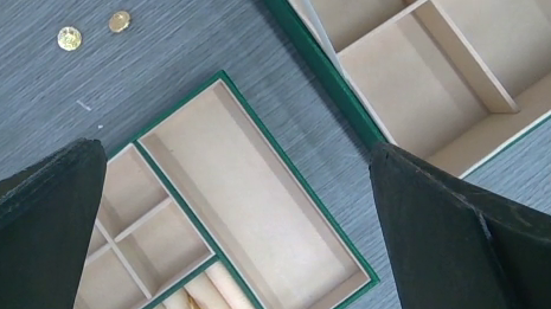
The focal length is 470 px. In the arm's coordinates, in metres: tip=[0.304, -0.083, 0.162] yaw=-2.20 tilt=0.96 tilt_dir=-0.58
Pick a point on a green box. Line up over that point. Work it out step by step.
Green box: pixel (204, 195)
Going straight down, the gripper lands at: (253, 139)
Gap right in the image: about -0.031 m
Gap up in the image: about -0.035 m
Image right, in the arm's axes = (cos(yaw), sin(yaw)) = (cos(-2.20), sin(-2.20)) = (-0.589, -0.808)
Image up, in the arm's axes = (-sin(yaw), cos(yaw)) = (0.808, -0.589)
Move = gap right * image right + gap up * image up = -0.031 * (-0.589, -0.808) + (-0.035) * (0.808, -0.589) = (-0.010, 0.046) m
Target = tip + move = (0.304, -0.083) + (-0.010, 0.046) = (0.294, -0.037) m
Distance to move = sqrt((-0.010)^2 + 0.046^2) = 0.047 m
Lined up before moving (within 0.02 m)? 0.047 >= 0.02, so no
